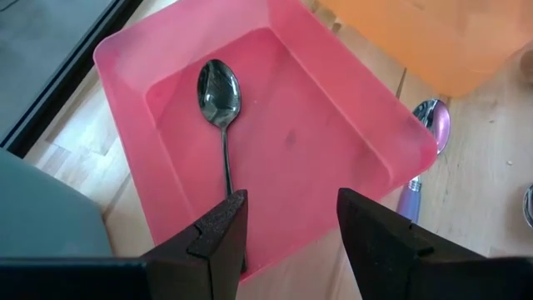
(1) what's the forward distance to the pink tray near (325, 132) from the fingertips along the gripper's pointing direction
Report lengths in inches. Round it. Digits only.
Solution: 6
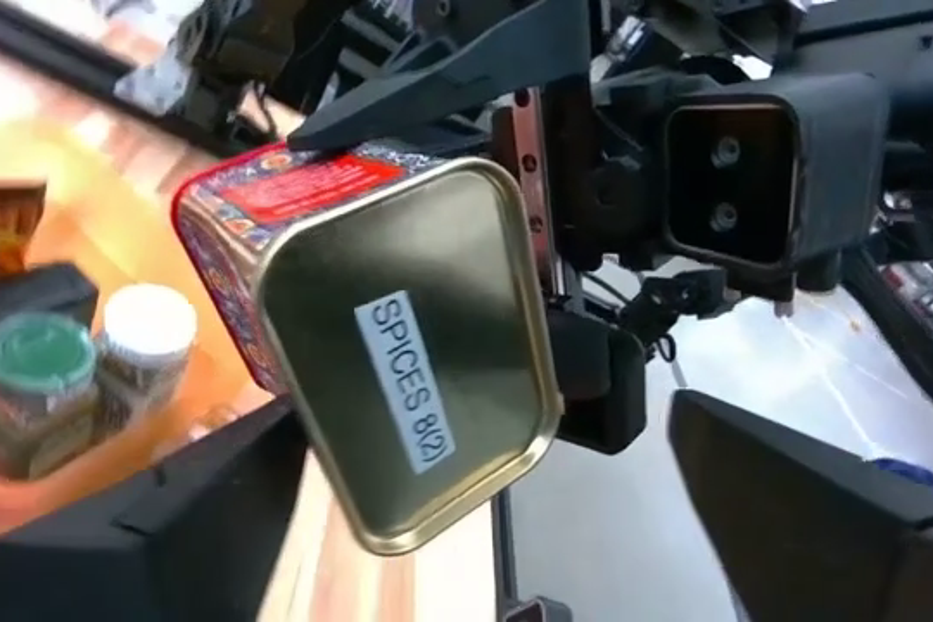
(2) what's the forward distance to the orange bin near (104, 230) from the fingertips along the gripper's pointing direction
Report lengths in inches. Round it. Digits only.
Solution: 14
